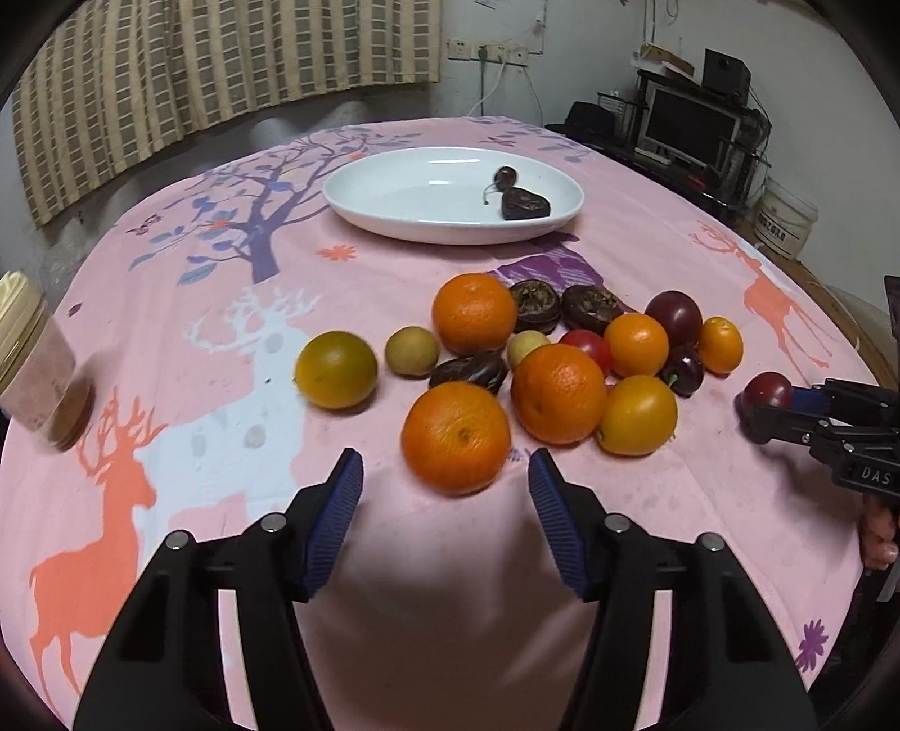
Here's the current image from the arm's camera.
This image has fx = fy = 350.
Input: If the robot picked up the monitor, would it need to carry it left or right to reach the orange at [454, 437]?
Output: left
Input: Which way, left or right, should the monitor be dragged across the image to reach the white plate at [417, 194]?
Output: left
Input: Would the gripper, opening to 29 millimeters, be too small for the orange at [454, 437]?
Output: yes
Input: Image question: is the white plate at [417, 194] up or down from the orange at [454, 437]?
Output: up
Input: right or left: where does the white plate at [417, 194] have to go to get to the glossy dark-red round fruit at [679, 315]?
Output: right
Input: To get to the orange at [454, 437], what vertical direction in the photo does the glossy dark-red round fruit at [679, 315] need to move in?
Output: down
